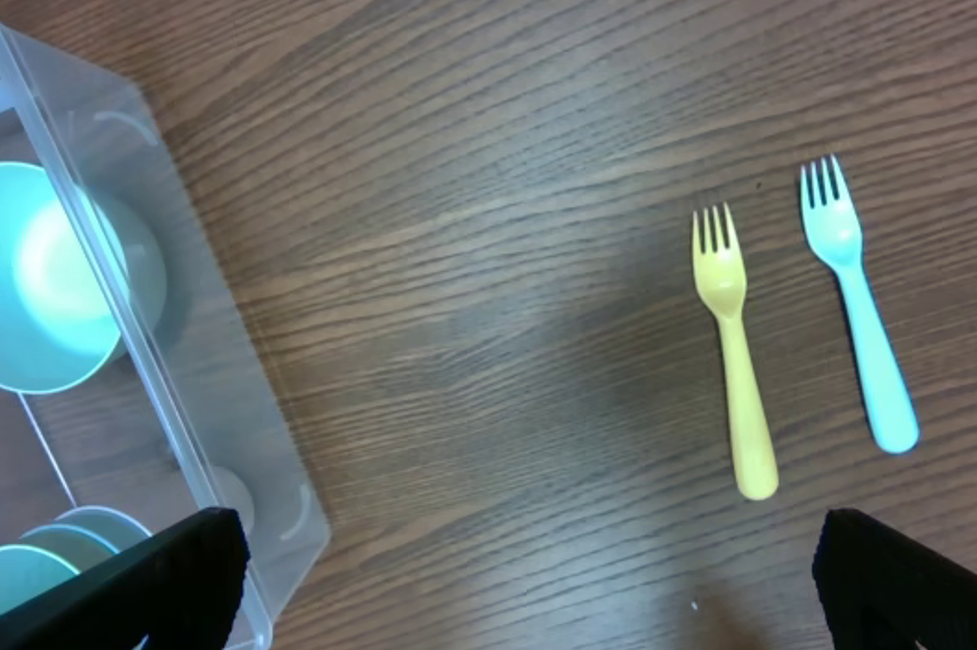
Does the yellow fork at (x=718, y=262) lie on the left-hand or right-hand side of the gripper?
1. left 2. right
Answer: 2
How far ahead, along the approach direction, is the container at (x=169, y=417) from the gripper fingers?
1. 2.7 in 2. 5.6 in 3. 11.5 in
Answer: 2
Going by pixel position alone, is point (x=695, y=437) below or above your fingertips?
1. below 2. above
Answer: 2
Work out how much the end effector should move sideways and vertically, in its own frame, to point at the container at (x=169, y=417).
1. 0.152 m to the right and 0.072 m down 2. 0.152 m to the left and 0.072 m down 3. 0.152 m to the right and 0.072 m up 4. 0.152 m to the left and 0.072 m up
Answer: 2
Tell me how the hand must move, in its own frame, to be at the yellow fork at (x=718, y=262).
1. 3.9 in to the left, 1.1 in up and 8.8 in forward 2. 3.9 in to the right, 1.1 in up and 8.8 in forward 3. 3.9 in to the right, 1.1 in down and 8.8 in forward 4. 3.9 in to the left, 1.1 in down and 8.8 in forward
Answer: 3
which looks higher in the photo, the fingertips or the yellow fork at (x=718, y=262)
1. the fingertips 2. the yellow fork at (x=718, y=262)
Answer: 2
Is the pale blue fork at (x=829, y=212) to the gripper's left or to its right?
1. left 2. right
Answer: 2
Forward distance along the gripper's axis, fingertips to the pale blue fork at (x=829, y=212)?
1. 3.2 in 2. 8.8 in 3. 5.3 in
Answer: 2
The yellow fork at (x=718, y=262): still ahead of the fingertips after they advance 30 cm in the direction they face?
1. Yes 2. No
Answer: 2
